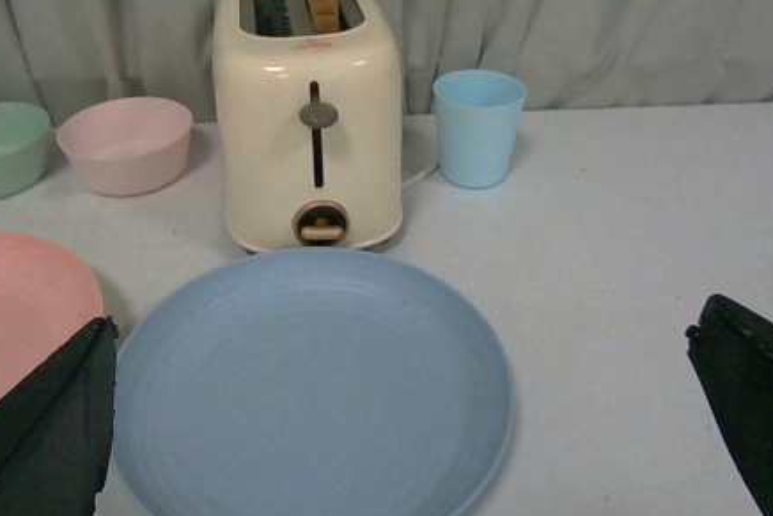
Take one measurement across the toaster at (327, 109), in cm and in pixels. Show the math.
True size ~ 12.6 cm
Endpoints: (216, 113), (400, 107)
Apparent size = sqrt((400 - 216)**2 + (113 - 107)**2) = 184 px
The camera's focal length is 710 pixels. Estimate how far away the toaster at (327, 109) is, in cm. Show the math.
Depth = focal length * true size / apparent size = 710 * 12.6 / 184 = 48.6 cm
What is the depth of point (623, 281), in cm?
50.0
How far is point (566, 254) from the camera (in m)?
0.53
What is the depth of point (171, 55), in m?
0.66
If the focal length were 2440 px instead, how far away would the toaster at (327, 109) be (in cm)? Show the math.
Depth = focal length * true size / apparent size = 2440 * 12.6 / 184 = 167.1 cm
